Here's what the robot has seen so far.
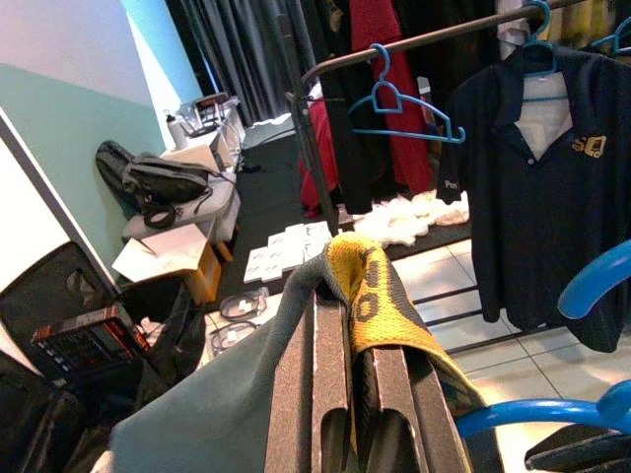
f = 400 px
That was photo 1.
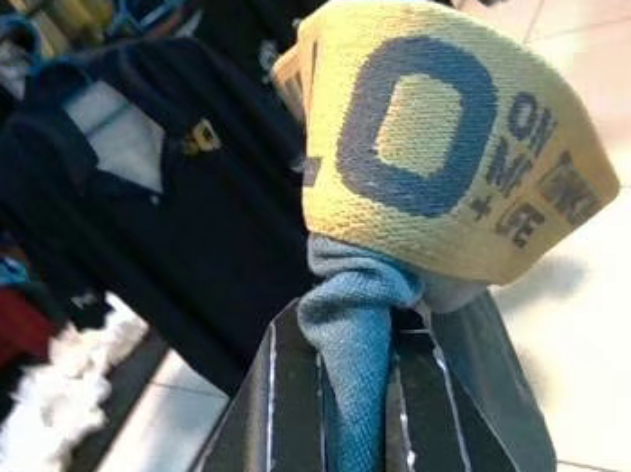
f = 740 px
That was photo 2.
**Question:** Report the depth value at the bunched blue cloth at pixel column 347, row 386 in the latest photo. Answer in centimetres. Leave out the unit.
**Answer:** 8.0

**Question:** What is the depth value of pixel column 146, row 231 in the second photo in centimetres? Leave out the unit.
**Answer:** 97.4

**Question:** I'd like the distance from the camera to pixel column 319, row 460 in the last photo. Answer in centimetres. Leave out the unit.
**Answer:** 7.2

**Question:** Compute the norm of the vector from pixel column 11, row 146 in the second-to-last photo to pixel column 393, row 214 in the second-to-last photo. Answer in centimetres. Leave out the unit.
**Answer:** 136.8

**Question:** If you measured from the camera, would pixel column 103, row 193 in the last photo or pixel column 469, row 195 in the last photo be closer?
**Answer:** pixel column 469, row 195 in the last photo

